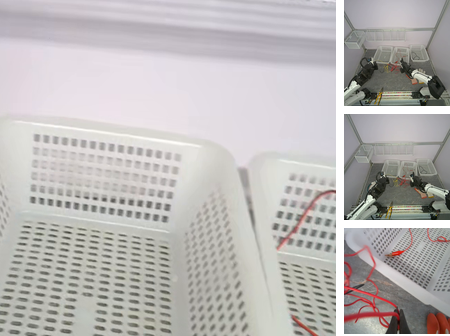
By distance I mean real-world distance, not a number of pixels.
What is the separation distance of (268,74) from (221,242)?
0.234 metres

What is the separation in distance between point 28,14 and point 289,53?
29.2cm

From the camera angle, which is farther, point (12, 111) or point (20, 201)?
point (12, 111)

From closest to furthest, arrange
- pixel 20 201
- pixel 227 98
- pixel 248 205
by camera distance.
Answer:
1. pixel 248 205
2. pixel 20 201
3. pixel 227 98

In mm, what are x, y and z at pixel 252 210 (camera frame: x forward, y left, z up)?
(461, -73, -40)

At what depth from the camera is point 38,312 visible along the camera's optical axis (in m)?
0.422

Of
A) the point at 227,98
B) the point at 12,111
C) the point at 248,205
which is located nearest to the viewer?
the point at 248,205

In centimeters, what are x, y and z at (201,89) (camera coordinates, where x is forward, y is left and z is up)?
(59.8, -3.2, 8.1)

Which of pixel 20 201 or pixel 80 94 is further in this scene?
pixel 80 94

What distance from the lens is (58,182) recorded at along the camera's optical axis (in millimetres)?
528

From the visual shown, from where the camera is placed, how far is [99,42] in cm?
54.8

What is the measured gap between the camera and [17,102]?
1.832ft

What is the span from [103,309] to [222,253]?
0.121 metres

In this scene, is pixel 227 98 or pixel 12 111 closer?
pixel 12 111

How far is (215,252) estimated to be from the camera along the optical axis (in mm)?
451

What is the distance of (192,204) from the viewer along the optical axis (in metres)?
0.538

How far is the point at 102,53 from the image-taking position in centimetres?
55.4

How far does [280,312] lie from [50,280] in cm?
22.3

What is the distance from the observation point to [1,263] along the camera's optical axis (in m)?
0.457

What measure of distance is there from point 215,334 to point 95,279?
14.2cm

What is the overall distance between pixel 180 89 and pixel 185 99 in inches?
0.56

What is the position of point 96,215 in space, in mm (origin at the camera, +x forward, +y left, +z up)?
(544, 85, -52)

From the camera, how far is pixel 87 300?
447 mm
